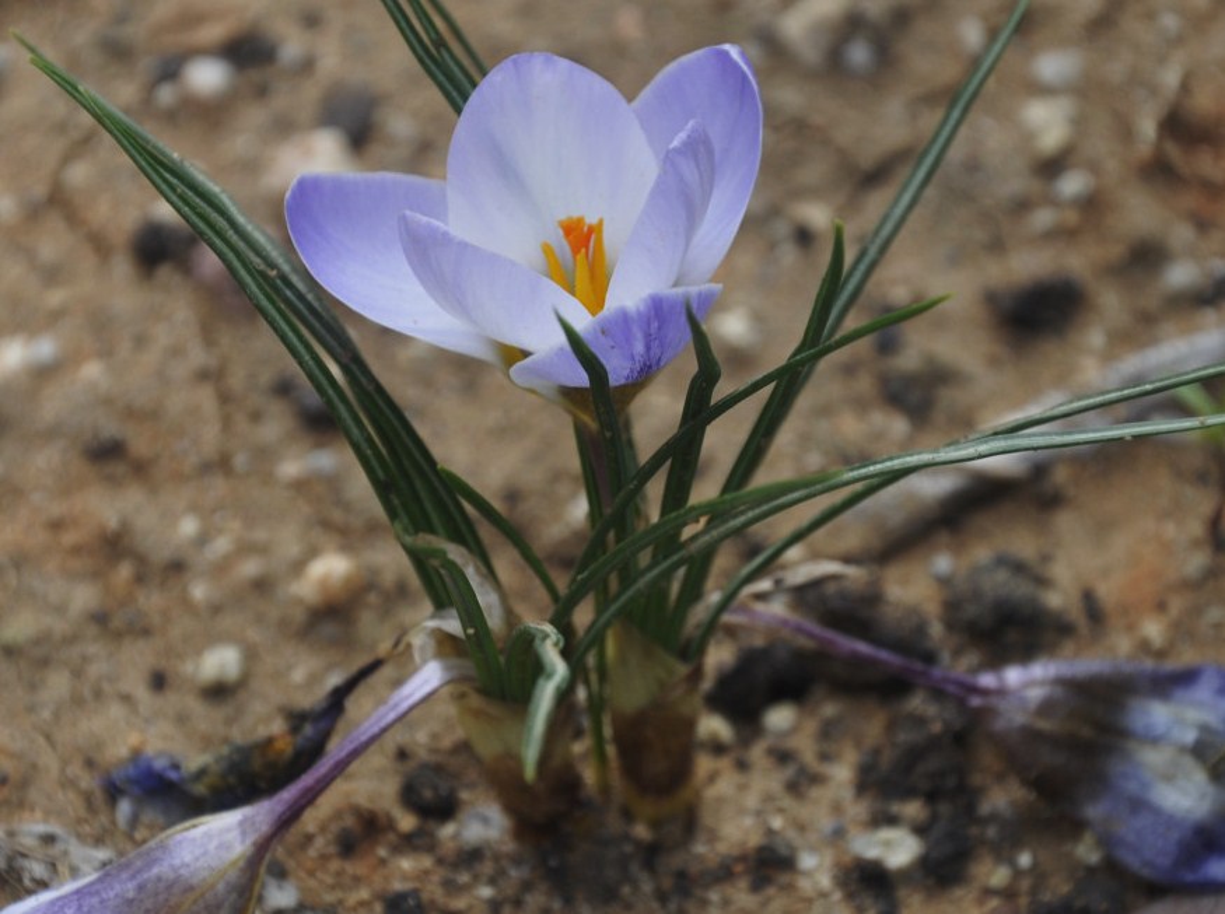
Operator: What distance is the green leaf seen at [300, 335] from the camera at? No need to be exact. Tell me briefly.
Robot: That's 9 inches.
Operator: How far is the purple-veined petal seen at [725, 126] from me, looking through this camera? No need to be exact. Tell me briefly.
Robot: Roughly 9 inches from the viewpoint.
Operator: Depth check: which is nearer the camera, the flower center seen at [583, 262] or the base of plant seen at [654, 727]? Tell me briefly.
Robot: The flower center sits closer.
